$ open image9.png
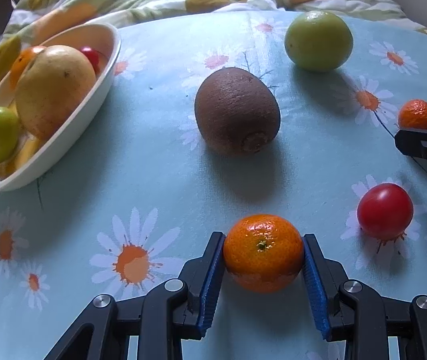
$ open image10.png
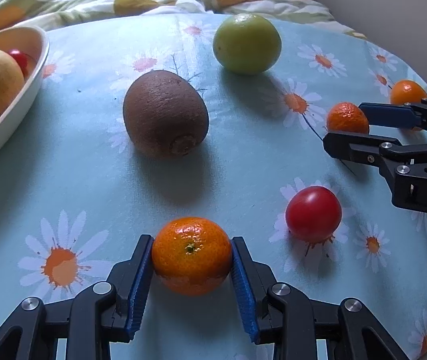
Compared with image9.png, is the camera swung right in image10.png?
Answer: yes
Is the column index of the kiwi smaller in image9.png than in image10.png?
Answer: no
